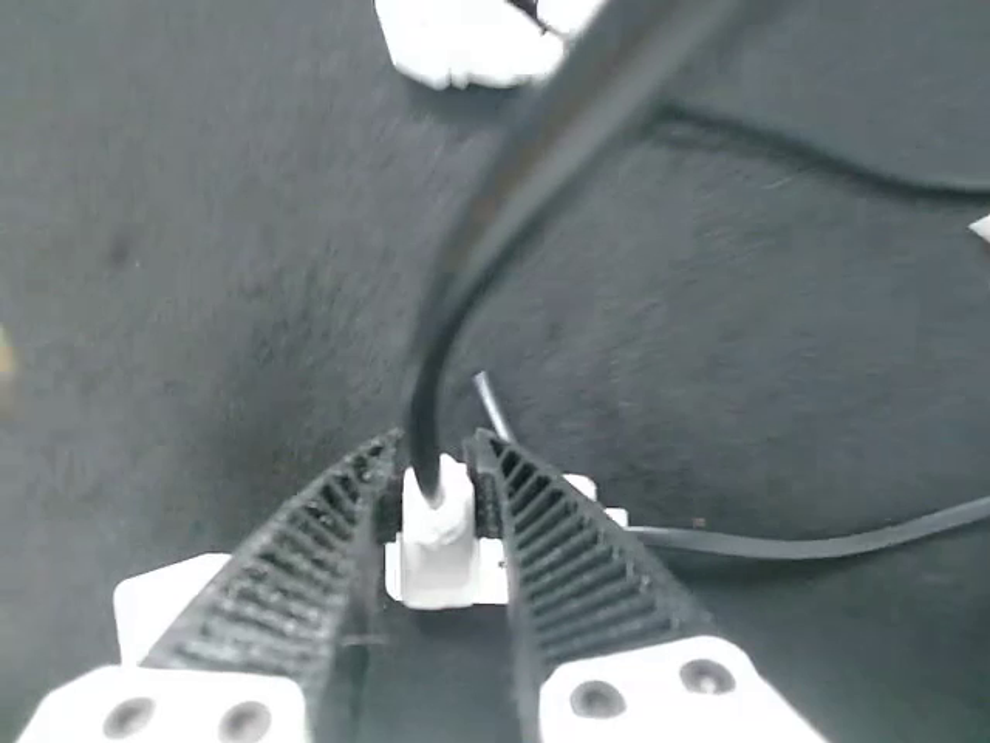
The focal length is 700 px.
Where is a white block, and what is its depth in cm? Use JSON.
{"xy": [444, 578], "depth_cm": 12.4}
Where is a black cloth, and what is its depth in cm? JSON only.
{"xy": [187, 232], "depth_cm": 22.1}
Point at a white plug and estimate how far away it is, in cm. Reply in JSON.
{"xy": [435, 519], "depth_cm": 11.9}
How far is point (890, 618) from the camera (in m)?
0.166
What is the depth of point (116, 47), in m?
0.243
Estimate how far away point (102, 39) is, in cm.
24.5
